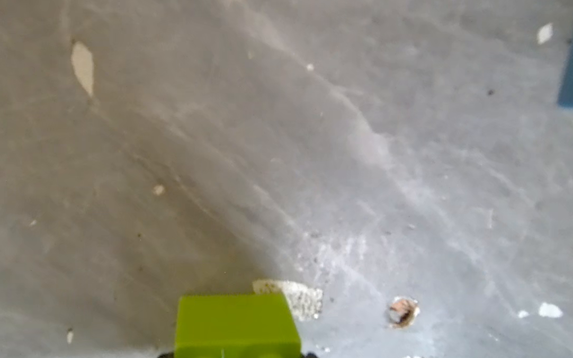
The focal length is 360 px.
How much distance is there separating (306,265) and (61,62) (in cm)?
8.2

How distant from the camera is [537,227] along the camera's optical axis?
0.121m

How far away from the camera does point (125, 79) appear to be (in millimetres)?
81

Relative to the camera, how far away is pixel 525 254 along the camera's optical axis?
0.403ft

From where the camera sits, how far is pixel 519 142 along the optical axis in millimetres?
111

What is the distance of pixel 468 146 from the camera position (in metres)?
0.108

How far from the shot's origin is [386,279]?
114 millimetres

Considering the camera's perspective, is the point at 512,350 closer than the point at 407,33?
No

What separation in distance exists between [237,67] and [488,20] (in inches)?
2.56

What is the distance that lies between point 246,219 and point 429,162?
5.3 cm

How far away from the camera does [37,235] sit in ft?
0.281

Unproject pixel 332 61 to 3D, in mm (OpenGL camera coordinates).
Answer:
(11, 28, -92)

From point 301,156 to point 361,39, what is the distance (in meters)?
0.031

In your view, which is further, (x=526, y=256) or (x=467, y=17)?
(x=526, y=256)

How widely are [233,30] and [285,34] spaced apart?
13 mm

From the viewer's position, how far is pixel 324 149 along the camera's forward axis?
0.098 m

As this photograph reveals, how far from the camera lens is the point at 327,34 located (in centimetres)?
9.0

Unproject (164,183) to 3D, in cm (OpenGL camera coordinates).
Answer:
(-3.3, -0.1, -9.0)

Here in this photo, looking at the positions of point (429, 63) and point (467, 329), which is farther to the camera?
point (467, 329)

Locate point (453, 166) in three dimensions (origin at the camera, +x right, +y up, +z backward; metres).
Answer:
(0.045, 0.003, -0.109)
